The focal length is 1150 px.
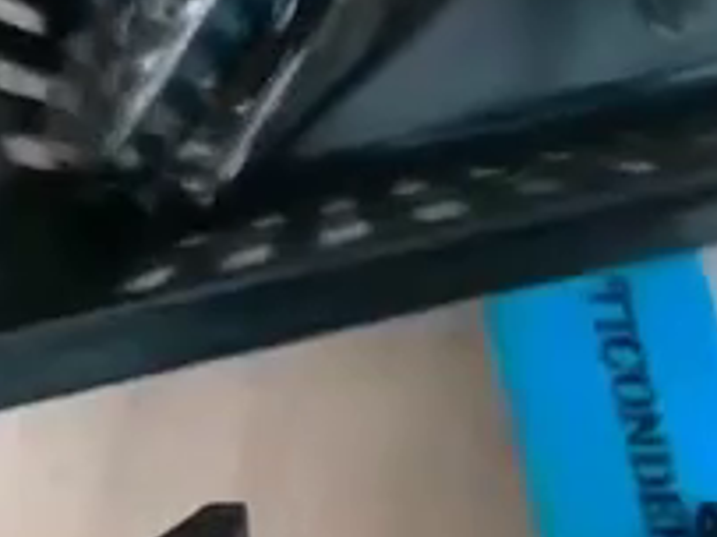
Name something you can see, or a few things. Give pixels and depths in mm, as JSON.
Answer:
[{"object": "black tray", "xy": [393, 100], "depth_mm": 119}]

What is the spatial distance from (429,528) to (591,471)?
20mm

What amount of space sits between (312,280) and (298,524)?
5.2 centimetres

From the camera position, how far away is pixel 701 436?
0.11 metres

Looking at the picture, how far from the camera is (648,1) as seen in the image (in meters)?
0.12

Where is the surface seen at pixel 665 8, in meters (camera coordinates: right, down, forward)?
(0.031, -0.026, 0.119)

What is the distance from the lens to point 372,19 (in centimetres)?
11.5

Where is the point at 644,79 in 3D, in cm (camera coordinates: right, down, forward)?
(2.9, -1.9, 11.8)

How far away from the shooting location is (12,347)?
0.07 metres

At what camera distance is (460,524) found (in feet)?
0.39

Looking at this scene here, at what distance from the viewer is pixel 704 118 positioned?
11.4 cm

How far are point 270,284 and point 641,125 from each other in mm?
56

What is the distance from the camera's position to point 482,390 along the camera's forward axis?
0.391ft

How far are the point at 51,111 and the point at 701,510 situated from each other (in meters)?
0.07

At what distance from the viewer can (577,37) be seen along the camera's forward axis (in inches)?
4.67
